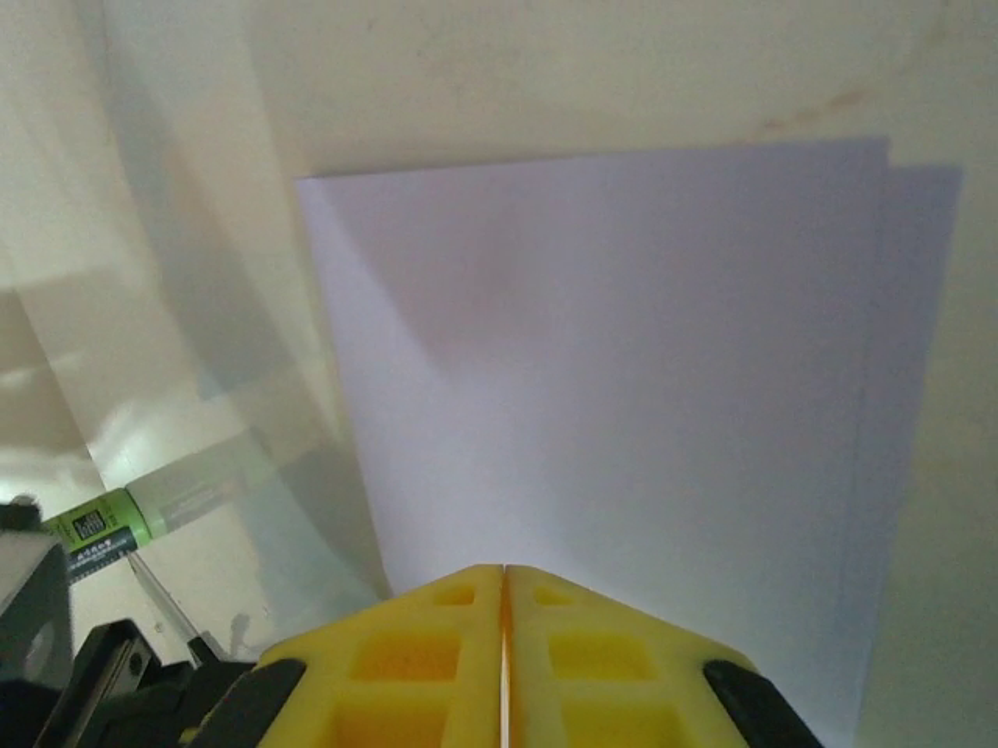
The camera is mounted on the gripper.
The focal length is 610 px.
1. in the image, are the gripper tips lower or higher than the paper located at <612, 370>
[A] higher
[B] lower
[B]
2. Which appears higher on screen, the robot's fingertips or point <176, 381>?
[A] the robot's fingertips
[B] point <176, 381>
[B]
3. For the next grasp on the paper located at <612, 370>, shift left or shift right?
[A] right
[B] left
[A]
